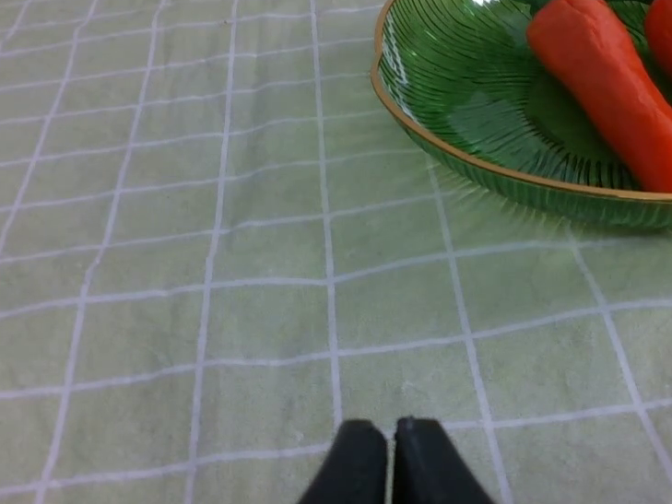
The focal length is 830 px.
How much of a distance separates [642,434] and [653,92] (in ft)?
0.50

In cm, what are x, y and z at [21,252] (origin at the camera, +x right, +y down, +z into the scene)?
(-13.3, 0.0, 36.0)

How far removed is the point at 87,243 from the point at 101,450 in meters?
0.11

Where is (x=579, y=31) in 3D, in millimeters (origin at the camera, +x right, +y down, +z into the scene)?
(107, -97, 365)

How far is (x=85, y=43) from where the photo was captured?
511 millimetres

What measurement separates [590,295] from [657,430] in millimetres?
61

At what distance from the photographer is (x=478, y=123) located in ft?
1.27

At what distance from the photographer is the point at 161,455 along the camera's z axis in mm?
267

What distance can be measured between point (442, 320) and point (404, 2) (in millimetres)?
183

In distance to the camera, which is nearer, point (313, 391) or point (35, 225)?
point (313, 391)

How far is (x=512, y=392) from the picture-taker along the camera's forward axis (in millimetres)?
266

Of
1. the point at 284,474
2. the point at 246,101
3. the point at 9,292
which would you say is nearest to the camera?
the point at 284,474

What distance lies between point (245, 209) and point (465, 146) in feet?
0.34

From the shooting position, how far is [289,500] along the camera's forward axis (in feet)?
0.81

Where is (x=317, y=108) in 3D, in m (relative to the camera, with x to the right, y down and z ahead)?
(-0.009, -0.072, 0.419)

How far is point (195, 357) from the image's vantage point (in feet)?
0.98

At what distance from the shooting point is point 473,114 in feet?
1.28

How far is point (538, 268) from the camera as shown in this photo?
1.012ft

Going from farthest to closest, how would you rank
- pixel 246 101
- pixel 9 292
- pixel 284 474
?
pixel 246 101
pixel 9 292
pixel 284 474

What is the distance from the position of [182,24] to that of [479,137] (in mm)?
226

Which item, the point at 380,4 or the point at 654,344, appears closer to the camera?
the point at 654,344

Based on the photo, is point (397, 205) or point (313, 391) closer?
point (313, 391)

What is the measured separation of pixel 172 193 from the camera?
0.38 m
